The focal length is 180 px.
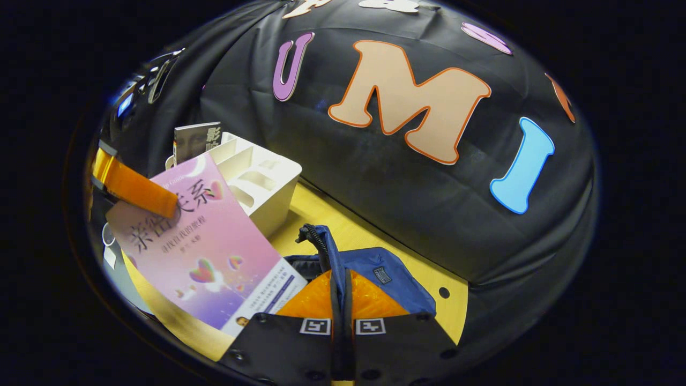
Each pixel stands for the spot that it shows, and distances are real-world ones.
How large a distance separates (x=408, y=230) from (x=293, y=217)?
38.4cm

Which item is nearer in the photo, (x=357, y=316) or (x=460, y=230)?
(x=357, y=316)

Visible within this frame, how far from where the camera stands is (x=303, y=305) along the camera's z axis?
8.2 cm

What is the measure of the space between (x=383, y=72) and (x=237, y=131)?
2.193 feet

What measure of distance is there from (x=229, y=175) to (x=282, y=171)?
0.16 meters

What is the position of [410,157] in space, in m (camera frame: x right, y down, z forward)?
(0.179, -0.120, 0.422)

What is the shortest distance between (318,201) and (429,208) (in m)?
0.39

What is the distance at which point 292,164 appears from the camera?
41.3 cm

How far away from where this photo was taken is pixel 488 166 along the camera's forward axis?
1.058 ft

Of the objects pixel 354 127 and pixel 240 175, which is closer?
pixel 240 175

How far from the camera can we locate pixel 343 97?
38.8 centimetres

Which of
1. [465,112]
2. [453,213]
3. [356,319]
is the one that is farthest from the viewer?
[453,213]

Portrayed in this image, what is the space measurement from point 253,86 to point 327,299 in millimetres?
765

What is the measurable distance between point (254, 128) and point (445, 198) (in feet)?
2.54

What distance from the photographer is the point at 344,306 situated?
0.08 m

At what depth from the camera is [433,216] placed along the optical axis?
1.562 feet

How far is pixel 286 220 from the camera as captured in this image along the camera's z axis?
496 millimetres

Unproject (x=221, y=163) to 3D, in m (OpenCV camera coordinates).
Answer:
(-0.299, -0.096, 0.337)

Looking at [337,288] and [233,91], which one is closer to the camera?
[337,288]

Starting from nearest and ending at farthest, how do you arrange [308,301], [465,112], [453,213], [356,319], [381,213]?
[356,319] → [308,301] → [465,112] → [453,213] → [381,213]

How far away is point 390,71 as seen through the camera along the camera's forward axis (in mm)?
298

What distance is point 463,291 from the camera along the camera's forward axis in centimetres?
47.9

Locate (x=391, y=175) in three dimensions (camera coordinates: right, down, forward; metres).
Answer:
(0.137, -0.073, 0.473)
